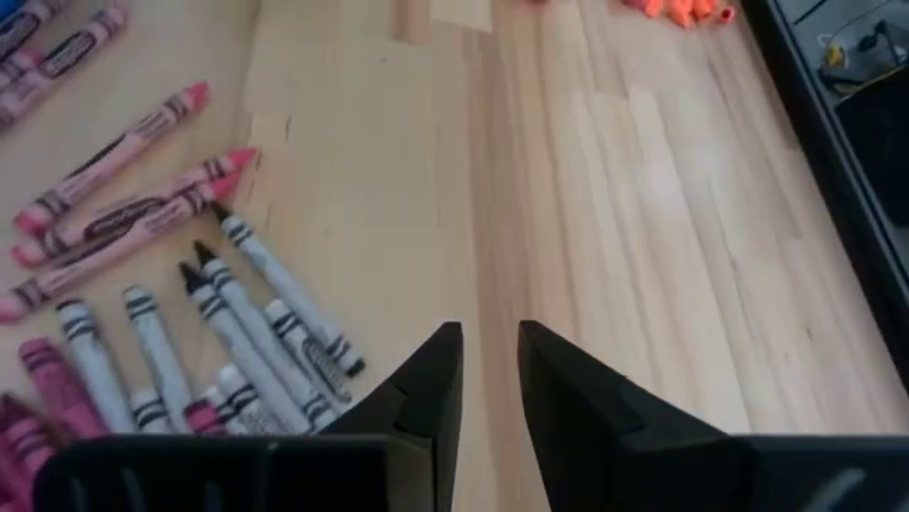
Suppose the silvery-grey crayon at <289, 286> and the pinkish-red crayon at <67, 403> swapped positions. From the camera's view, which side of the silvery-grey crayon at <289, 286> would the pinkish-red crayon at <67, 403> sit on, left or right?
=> right
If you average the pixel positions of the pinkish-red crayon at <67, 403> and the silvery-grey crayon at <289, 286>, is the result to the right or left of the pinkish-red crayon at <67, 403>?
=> right
